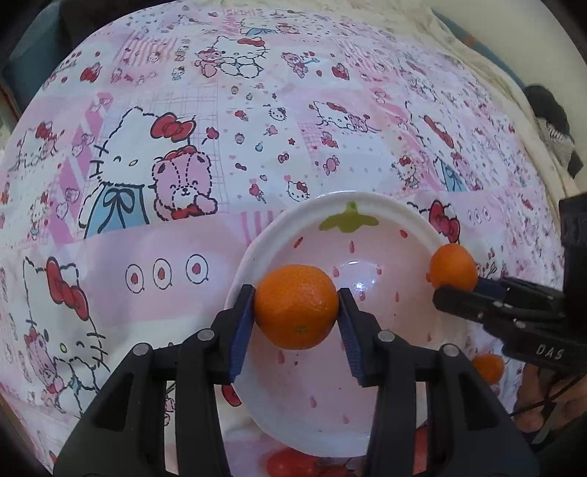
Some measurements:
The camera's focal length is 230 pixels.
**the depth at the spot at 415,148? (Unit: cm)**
20.4 cm.

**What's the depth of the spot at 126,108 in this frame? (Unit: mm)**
146 mm.

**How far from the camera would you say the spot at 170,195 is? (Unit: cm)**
12.7 cm.

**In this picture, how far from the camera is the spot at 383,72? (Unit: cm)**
26.6 cm.

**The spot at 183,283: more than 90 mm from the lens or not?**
Yep.

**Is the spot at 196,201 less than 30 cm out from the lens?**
Yep.

